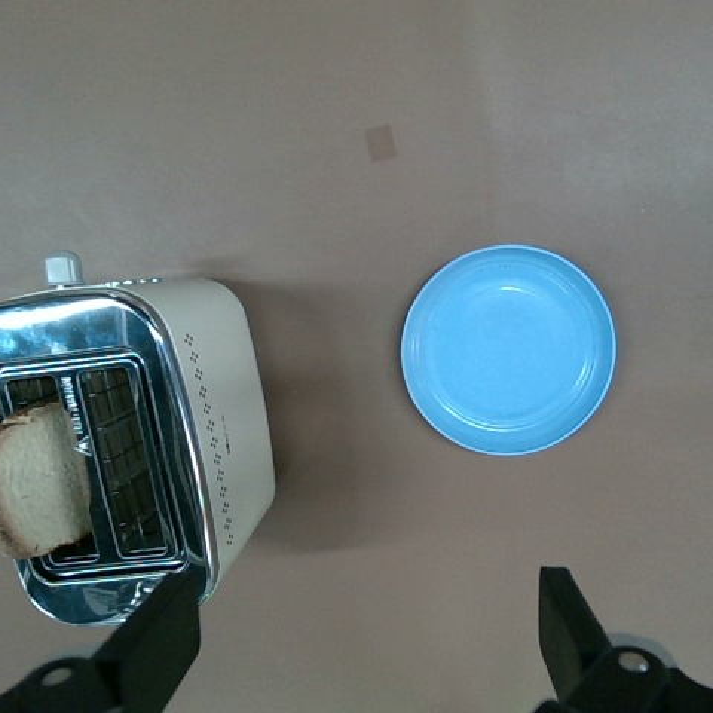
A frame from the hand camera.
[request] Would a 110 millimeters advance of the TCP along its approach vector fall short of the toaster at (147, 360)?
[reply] Yes.
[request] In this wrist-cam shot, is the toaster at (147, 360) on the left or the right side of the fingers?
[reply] Left.
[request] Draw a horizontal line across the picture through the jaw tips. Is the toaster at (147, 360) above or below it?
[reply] Above.
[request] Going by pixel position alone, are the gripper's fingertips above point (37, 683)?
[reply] Yes.
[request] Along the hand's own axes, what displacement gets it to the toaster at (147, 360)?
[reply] Left: 166 millimeters, then up: 44 millimeters, then forward: 226 millimeters.
